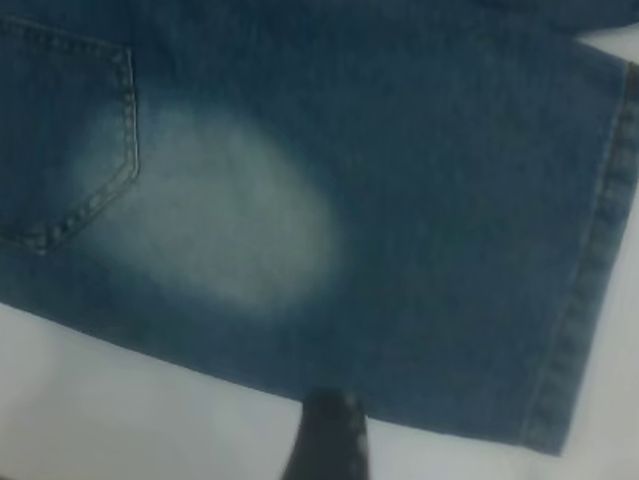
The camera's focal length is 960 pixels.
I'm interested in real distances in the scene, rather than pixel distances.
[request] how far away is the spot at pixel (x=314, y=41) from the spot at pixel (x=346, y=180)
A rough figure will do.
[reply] 79mm
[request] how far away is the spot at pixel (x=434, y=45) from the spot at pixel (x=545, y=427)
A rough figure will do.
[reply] 193mm
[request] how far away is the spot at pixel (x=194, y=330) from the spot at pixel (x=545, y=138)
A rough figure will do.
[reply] 197mm
